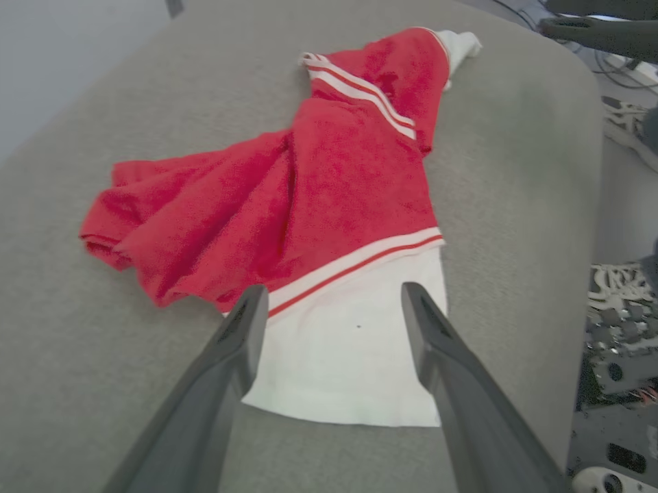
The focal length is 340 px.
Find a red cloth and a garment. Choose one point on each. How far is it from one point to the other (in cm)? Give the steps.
Red cloth: at (227, 220), depth ≈ 22.3 cm
Garment: at (294, 213), depth ≈ 22.7 cm
Offset in the image plane ≈ 4.4 cm
Depth offset = 22.7 - 22.3 = 0.4 cm
Straight-line distance = √(offset in the image plane² + depth offset²) = √(4.4² + 0.4²) = 4.4 cm
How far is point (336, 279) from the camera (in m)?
0.23
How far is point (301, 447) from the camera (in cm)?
19.0
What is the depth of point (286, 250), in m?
0.22
